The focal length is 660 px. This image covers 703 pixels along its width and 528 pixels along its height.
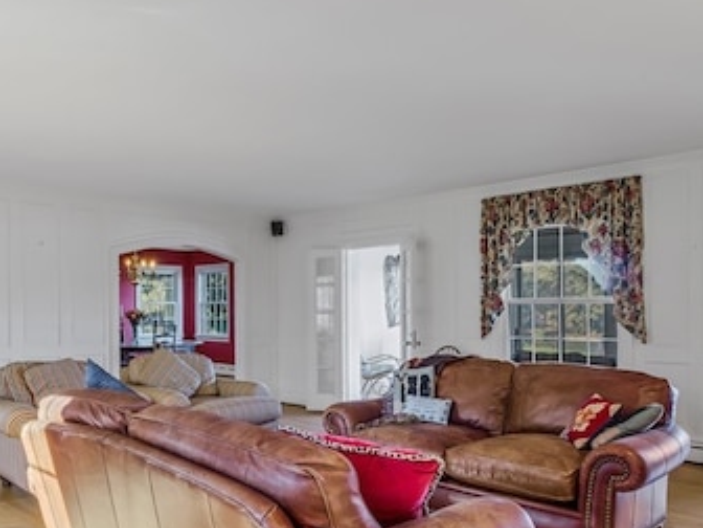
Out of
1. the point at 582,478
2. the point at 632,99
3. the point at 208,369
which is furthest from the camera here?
the point at 208,369

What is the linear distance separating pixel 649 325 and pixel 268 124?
3.86m

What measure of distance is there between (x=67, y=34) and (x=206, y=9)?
2.35 ft

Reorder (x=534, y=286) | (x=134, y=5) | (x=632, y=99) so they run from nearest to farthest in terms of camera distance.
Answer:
(x=134, y=5), (x=632, y=99), (x=534, y=286)

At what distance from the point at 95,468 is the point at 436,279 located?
5.61m

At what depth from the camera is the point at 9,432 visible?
12.6 ft

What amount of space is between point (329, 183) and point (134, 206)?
2260 mm

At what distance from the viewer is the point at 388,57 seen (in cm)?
351

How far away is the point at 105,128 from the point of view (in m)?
4.54

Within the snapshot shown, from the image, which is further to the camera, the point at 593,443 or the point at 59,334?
the point at 59,334

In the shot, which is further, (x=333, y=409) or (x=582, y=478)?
(x=333, y=409)

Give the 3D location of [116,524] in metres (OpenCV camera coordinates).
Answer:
(-0.84, 0.93, 2.19)

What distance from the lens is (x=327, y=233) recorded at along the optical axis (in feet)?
27.9

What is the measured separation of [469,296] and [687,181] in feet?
7.22

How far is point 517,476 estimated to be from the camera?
138 inches

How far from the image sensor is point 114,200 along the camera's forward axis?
7.05 m

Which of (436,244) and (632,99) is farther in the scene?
(436,244)

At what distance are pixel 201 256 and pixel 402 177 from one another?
19.3 ft

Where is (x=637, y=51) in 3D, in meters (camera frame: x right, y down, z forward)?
(1.40, -1.05, 3.63)

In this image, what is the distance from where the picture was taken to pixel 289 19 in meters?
3.00

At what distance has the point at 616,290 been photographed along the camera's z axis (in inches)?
250

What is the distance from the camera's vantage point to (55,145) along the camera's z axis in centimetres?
492

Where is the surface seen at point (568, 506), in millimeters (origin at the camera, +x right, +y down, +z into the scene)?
(1060, 1212, 3369)
